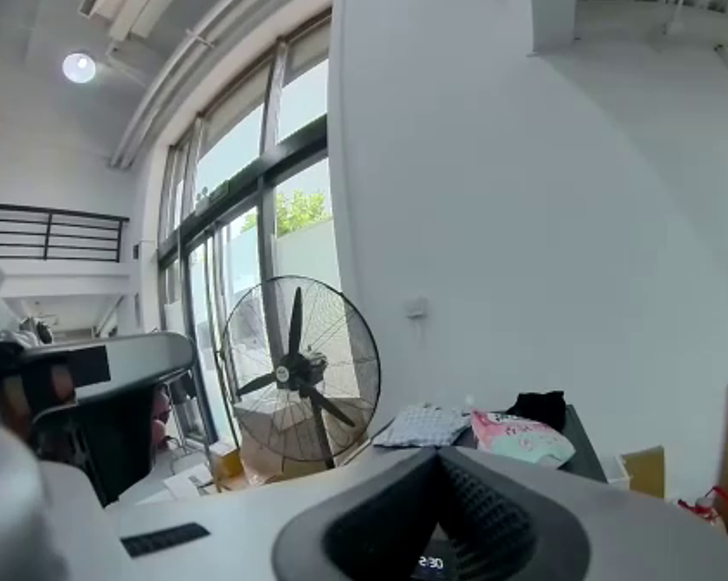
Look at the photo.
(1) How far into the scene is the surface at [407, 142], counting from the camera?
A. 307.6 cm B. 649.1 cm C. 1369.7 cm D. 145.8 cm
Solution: D
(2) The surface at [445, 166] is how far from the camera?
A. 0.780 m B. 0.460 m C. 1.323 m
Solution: C
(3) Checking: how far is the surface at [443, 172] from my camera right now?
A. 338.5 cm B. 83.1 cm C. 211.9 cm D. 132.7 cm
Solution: D
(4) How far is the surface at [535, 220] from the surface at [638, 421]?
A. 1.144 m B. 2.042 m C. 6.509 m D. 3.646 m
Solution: A
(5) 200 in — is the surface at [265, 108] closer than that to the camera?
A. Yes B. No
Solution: A
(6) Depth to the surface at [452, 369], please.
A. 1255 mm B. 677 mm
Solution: A
